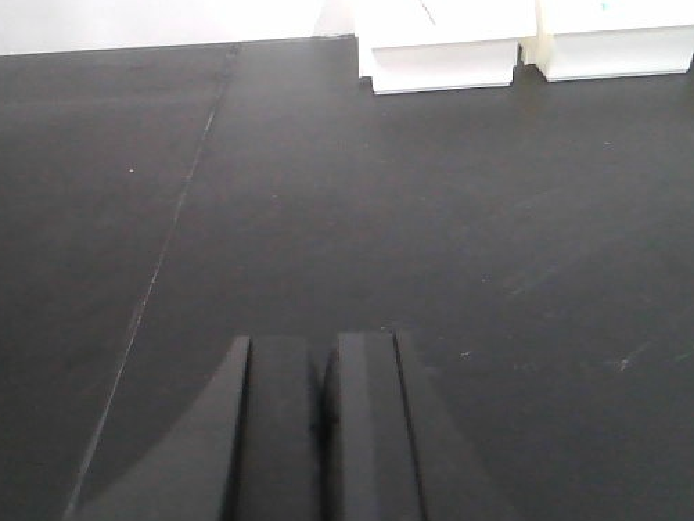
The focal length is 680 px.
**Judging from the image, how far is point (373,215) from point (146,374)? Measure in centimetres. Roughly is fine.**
They're about 19 cm apart.

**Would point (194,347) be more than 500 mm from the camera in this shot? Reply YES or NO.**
NO.

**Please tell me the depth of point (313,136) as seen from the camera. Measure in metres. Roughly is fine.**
0.56 m or so.

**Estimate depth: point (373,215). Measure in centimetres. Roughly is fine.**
It's 45 cm away.

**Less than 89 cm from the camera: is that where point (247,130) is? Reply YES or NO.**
YES.

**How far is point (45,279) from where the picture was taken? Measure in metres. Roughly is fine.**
Its depth is about 0.41 m.

